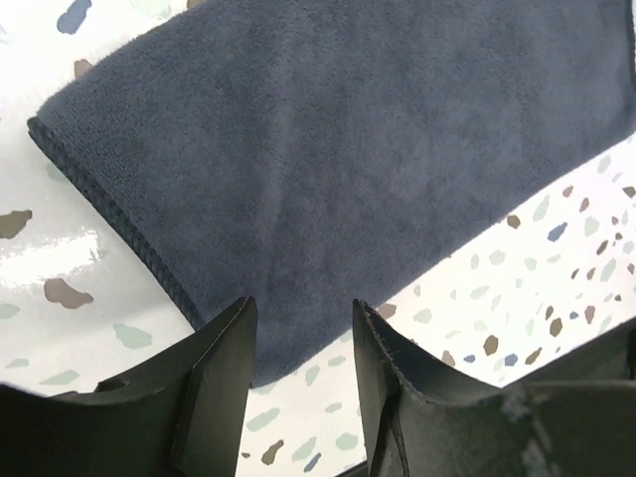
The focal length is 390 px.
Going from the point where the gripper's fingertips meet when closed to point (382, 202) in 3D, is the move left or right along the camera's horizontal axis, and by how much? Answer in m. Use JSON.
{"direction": "right", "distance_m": 0.038}

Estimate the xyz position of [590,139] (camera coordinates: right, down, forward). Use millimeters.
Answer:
(173, -66, 249)

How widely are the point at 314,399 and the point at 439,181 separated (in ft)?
0.502

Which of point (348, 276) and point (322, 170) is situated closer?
point (322, 170)

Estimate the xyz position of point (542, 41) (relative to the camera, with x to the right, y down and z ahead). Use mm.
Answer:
(120, -110, 211)

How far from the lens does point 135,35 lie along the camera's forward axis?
150 millimetres

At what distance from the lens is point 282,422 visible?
0.785 ft

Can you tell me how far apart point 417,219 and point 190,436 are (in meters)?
0.170

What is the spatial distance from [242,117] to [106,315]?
0.363 ft

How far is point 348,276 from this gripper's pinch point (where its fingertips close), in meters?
0.064

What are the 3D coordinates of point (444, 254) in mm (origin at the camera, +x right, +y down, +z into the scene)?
(73, 8, 235)

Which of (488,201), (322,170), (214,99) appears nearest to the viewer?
(214,99)

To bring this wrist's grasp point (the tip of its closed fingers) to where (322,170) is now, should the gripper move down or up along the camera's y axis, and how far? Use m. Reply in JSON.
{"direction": "up", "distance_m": 0.059}

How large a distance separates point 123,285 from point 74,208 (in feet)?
0.132

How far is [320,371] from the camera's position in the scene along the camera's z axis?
23.8 centimetres

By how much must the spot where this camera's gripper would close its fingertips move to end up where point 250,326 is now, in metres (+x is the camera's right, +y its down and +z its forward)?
(-0.017, 0.005, -0.016)

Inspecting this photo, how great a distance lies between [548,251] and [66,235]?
0.302m

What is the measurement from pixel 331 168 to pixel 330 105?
0.029m

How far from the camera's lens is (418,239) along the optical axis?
0.723ft

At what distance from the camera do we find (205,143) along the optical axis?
159 millimetres

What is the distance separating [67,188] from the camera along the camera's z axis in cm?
15.7

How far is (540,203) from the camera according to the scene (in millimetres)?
266

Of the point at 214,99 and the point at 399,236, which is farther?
the point at 399,236

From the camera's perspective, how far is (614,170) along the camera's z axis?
286 millimetres

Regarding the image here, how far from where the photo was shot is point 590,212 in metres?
0.290

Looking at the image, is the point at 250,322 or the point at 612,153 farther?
the point at 612,153

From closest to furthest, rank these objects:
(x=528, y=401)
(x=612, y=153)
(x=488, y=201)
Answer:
(x=528, y=401) < (x=488, y=201) < (x=612, y=153)
